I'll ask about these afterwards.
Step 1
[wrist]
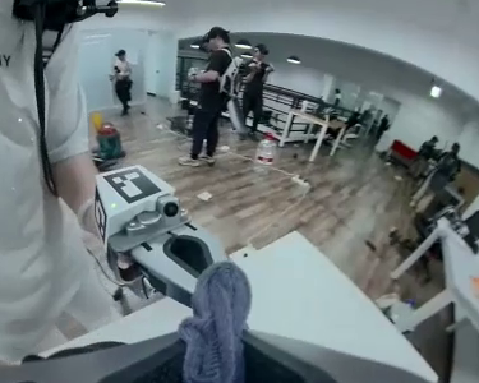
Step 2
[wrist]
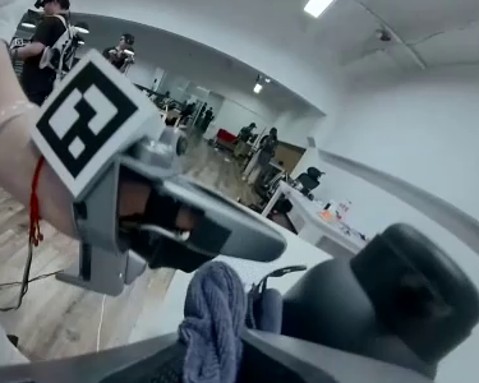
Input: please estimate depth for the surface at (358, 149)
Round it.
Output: 2.7 m.
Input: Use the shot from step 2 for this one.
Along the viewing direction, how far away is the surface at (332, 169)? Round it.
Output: 3.2 m.
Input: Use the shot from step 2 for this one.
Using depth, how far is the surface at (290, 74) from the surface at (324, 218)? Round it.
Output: 3.2 m.
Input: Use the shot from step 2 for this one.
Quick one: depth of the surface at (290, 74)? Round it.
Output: 3.6 m.
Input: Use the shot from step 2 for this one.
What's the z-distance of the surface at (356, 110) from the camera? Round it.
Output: 3.2 m.
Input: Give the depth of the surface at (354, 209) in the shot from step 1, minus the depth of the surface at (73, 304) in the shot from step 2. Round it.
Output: 2.0 m.
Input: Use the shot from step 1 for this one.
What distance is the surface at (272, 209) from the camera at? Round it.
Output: 2.2 m.
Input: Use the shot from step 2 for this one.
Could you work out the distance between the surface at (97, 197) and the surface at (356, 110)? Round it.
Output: 4.0 m.
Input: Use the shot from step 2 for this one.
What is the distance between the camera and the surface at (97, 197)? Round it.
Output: 0.1 m.
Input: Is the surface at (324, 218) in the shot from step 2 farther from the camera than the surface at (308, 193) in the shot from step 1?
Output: No.
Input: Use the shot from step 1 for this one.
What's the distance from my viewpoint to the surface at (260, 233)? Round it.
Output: 1.8 m.
